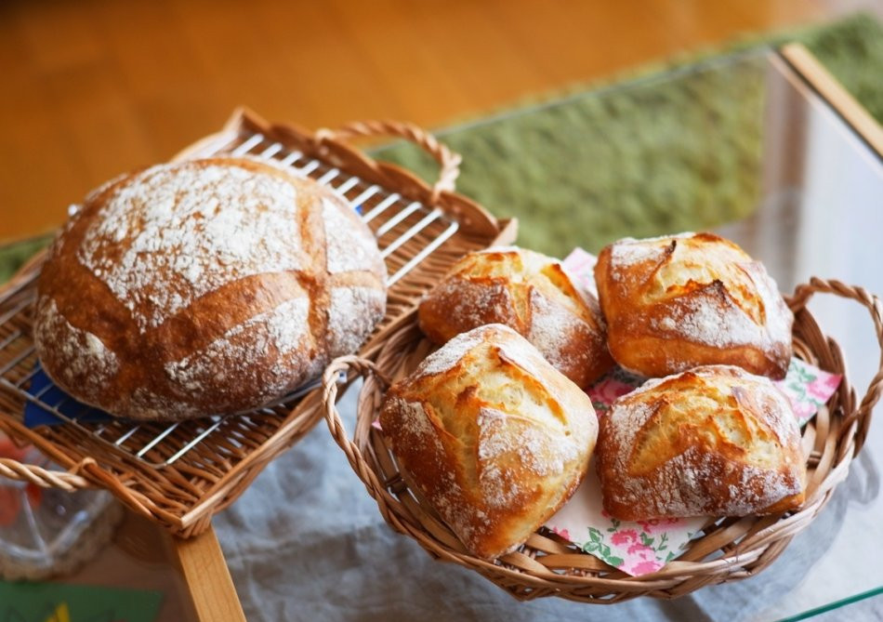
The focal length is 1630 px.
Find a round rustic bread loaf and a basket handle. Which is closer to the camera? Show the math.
Round rustic bread loaf: at (204, 289), depth ≈ 95.3 cm
Basket handle: at (411, 136), depth ≈ 111.8 cm
Comparison: 95.3 < 111.8
Closer: round rustic bread loaf
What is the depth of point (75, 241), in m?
1.008
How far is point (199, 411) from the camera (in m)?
0.956
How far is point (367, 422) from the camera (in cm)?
91.5
